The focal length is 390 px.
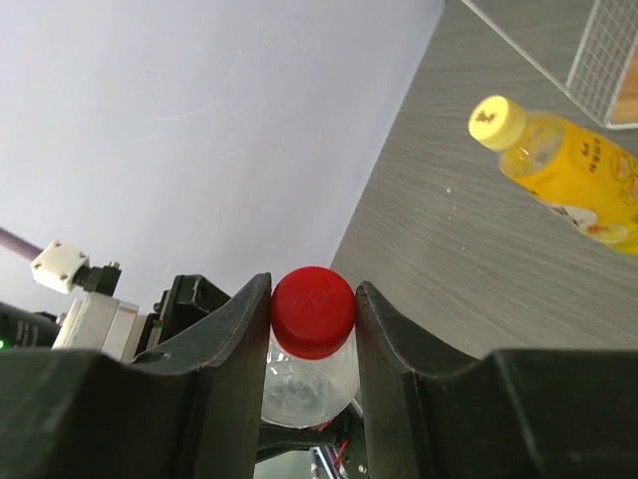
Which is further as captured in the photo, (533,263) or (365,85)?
(365,85)

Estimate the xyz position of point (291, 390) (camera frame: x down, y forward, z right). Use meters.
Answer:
(0.076, 0.196, -0.015)

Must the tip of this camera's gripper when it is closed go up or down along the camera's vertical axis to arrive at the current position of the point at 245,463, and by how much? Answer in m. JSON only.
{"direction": "down", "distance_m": 0.038}

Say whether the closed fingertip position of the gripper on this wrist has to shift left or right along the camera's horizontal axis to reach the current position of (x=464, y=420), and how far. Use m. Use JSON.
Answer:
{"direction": "right", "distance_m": 0.020}

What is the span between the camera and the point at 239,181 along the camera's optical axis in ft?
2.418

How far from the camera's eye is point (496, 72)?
1.783ft

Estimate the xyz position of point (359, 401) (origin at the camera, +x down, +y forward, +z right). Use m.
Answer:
(0.250, 0.600, 0.060)

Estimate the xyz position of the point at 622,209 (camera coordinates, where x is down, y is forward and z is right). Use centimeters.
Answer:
(-2.2, 27.7, 21.7)

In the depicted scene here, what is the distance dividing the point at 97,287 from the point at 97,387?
0.541 ft

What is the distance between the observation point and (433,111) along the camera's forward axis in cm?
64.3

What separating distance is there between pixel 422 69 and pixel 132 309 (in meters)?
0.678

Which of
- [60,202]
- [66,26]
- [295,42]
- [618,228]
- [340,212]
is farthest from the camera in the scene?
[340,212]

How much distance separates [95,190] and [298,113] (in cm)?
38.0

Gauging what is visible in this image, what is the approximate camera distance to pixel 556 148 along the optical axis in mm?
246

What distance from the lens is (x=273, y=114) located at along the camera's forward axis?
0.717 metres

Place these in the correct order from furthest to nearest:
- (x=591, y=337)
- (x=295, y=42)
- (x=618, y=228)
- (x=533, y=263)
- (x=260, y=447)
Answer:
(x=295, y=42) > (x=533, y=263) > (x=591, y=337) > (x=618, y=228) > (x=260, y=447)

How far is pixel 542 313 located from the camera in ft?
1.305

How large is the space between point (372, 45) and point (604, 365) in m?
0.806

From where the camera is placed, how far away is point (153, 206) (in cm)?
69.5

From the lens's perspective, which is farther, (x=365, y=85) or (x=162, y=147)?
(x=365, y=85)

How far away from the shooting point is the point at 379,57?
754 millimetres

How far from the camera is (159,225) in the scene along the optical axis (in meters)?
0.710

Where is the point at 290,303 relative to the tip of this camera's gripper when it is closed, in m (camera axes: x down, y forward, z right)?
(0.004, -0.016, -0.007)

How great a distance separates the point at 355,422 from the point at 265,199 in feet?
1.410

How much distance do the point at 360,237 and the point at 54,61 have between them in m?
0.555

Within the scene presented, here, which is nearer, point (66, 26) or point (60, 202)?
point (66, 26)

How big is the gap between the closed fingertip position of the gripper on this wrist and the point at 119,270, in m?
0.104
